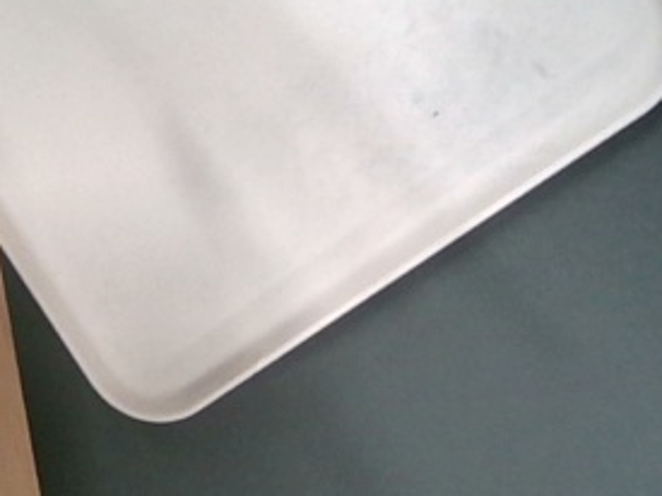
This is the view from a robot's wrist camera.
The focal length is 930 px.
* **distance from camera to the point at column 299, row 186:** 37 cm
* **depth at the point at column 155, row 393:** 39 cm
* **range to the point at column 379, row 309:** 37 cm
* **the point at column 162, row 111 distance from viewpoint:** 38 cm
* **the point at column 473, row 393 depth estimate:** 37 cm
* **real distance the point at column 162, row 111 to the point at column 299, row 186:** 7 cm
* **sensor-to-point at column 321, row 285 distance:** 37 cm
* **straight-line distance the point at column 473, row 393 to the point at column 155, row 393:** 13 cm
